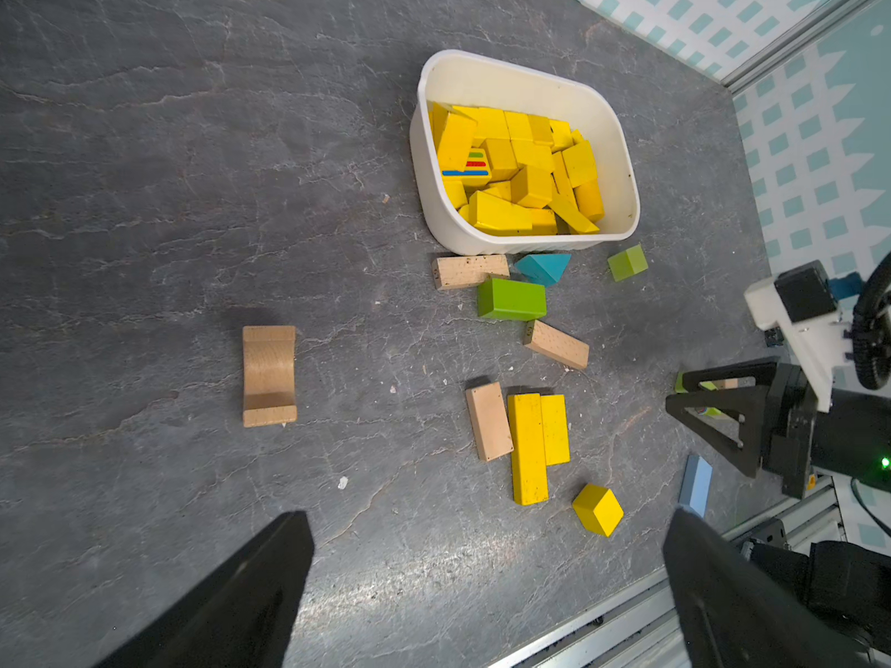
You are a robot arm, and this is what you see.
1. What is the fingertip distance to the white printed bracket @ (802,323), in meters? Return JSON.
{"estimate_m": 0.283}
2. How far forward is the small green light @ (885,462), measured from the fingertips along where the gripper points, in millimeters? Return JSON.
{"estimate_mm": 116}
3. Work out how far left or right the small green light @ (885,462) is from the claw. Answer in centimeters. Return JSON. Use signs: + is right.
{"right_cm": 26.1}
